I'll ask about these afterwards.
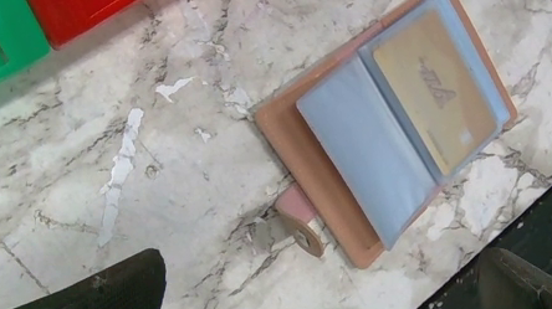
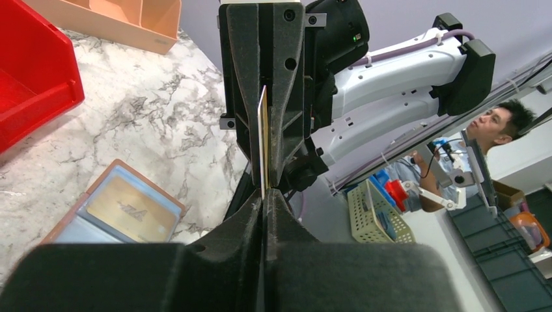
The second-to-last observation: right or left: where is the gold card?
Right
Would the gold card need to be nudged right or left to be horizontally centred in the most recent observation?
Right
